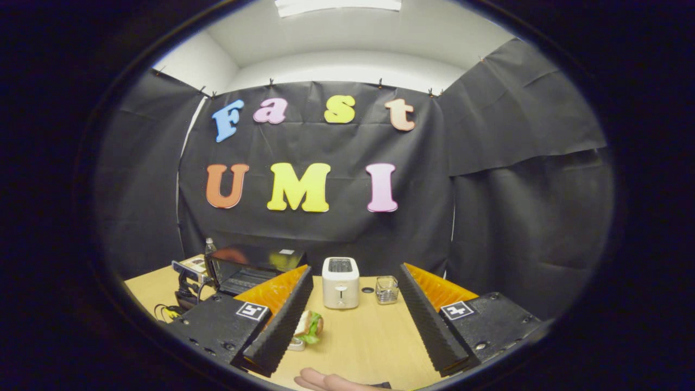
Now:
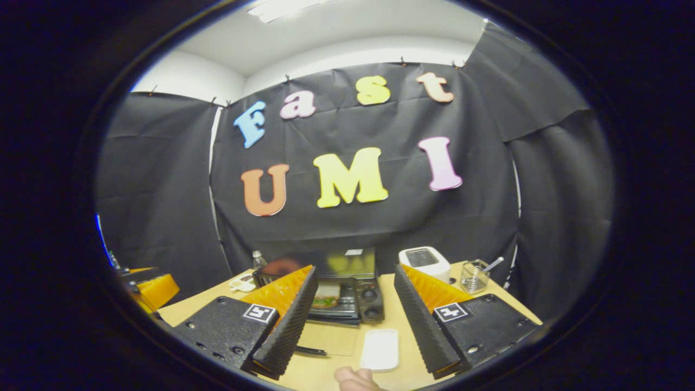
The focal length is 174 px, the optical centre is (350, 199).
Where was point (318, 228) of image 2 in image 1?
[263, 227]
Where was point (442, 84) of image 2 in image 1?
[407, 113]
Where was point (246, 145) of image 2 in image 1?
[218, 140]
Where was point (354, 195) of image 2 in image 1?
[299, 203]
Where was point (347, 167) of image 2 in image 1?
[298, 178]
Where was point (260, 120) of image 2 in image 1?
[235, 119]
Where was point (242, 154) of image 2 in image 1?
[212, 147]
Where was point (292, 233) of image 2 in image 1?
[241, 228]
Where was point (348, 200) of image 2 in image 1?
[294, 207]
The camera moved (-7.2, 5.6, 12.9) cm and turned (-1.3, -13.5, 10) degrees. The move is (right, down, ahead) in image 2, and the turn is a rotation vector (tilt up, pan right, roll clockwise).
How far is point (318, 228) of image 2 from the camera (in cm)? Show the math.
In image 1: (263, 227)
Lens distortion: too large to triangulate
Estimated depth ≈ 85.3 cm
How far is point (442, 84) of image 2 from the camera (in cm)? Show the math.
In image 1: (407, 113)
Lens distortion: too large to triangulate
Estimated depth ≈ 74.7 cm
